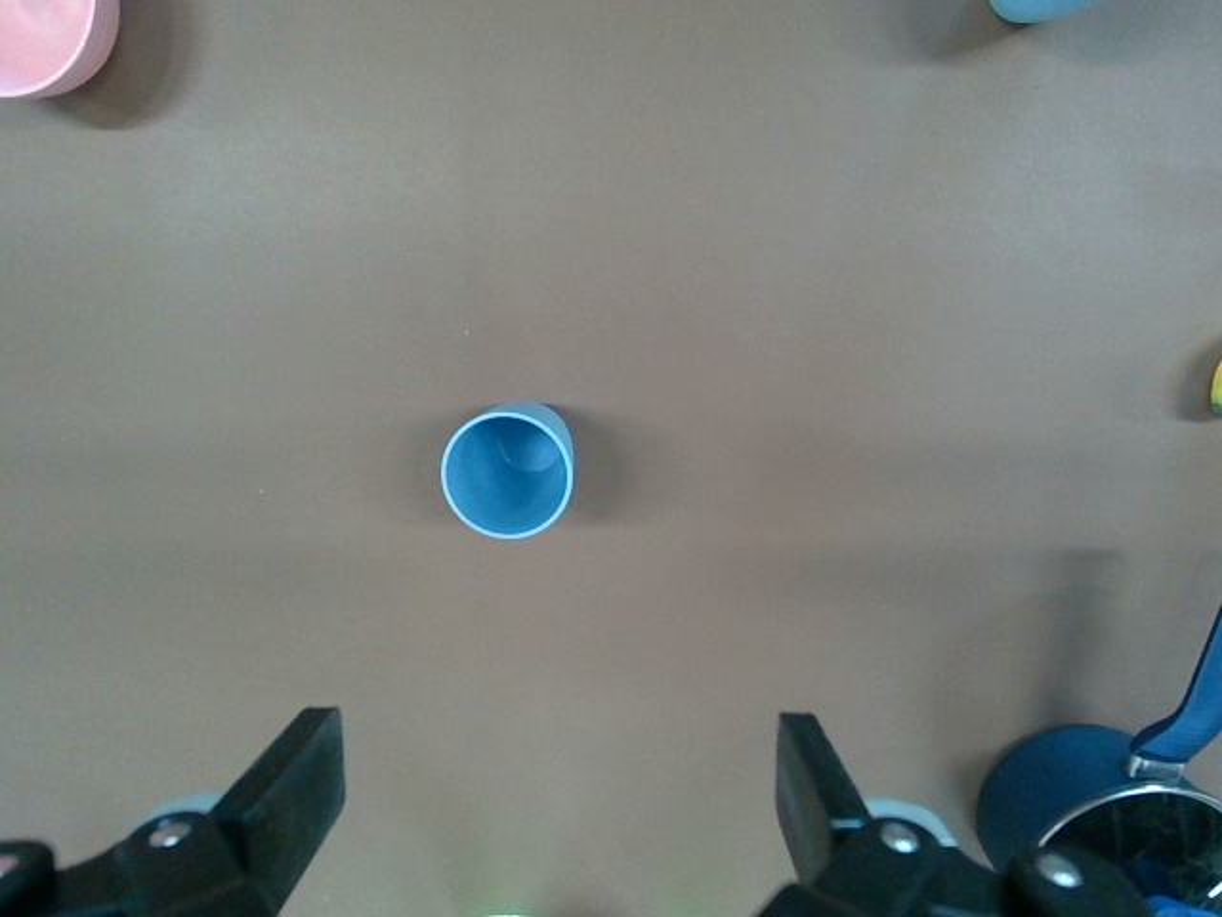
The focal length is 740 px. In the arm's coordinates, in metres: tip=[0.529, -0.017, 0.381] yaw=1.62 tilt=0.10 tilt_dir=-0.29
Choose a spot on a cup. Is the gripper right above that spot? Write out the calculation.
Cup: pixel (506, 463)
Going straight down, the gripper lands at: (614, 431)
Error right in the image ~ -0.077 m
Error up in the image ~ -0.021 m
Image right, in the arm's axes = (cos(yaw), sin(yaw)) = (cos(1.62), sin(1.62)) = (-0.049, 0.999)
Image up, in the arm's axes = (-sin(yaw), cos(yaw)) = (-0.999, -0.049)
Move = error right * image right + error up * image up = -0.077 * (-0.049, 0.999) + (-0.021) * (-0.999, -0.049) = (0.025, -0.076) m
New position = tip + move = (0.529, -0.017) + (0.025, -0.076) = (0.554, -0.093) m
Length of the move = sqrt(0.025**2 + (-0.076)**2) = 0.080 m
Lined up (within 0.02 m)? 0.080 >= 0.02, so no
